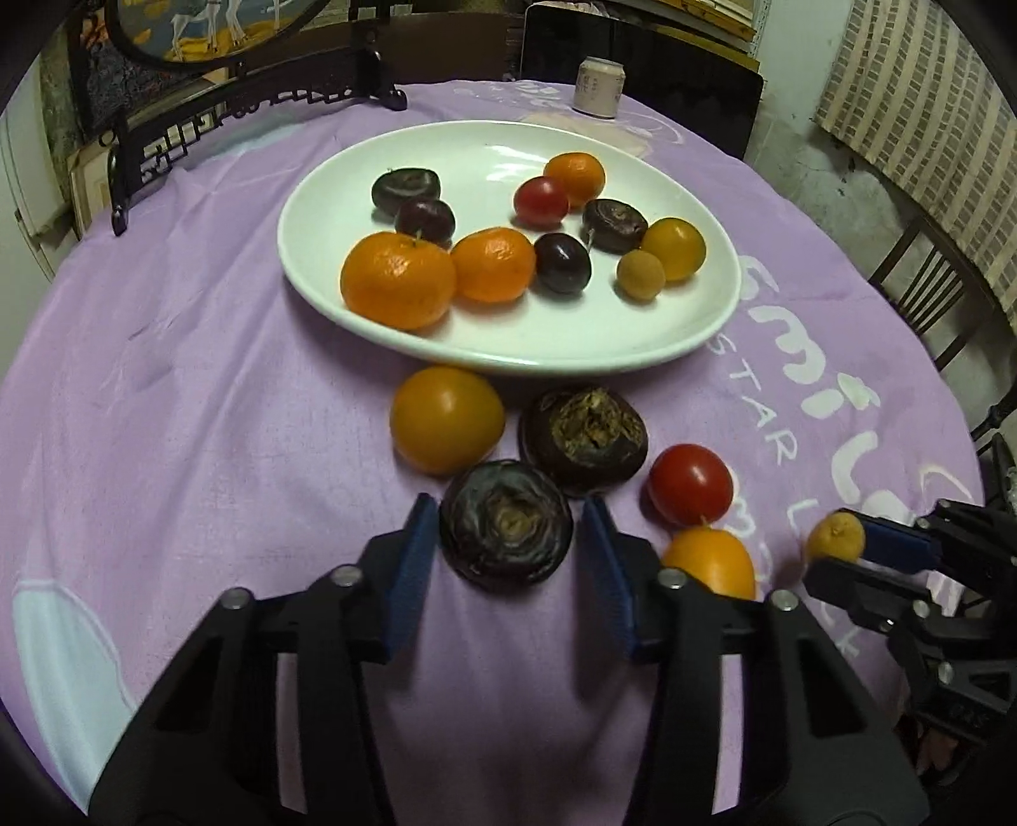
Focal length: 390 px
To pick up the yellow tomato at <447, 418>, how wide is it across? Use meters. That'd be about 0.036m.
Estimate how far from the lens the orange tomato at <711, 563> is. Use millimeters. Looks like 97mm.
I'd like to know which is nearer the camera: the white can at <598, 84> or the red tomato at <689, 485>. The red tomato is nearer the lens.
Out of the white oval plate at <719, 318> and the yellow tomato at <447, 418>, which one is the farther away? The white oval plate is further.
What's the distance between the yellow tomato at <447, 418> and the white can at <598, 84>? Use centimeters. I get 52.8cm.
